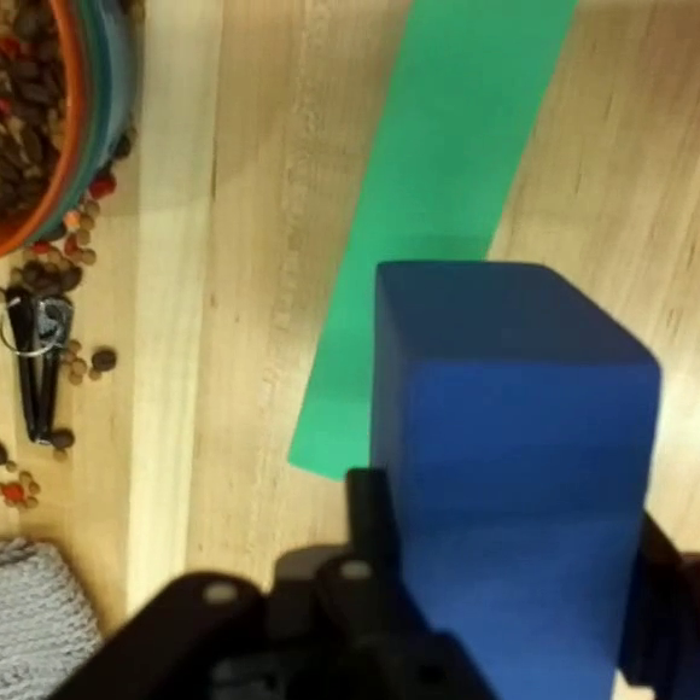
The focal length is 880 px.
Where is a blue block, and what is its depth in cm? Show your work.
Location: (513, 381)
Edge pixels: (392, 492), (644, 503)
Size in pixels = sqrt((644 - 392)^2 + (503 - 492)^2) = 252 px
Physical size ≈ 3.7 cm
Distance from the camera = focal length * physical size / size in pixels = 880 * 3.7 / 252 = 12.9 cm
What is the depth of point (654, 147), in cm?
28.0
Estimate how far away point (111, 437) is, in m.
0.371
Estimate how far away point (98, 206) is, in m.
0.325
